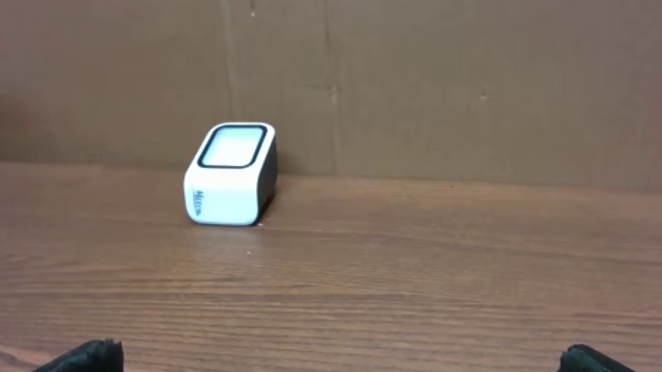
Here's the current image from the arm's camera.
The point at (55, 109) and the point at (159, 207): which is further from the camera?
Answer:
The point at (55, 109)
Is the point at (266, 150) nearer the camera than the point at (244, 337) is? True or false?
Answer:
False
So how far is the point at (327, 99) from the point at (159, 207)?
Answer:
Around 26.0 centimetres
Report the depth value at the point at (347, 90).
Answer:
Around 60.4 centimetres
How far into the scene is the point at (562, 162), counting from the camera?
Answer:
Around 56.7 centimetres
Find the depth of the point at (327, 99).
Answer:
Around 61.5 centimetres
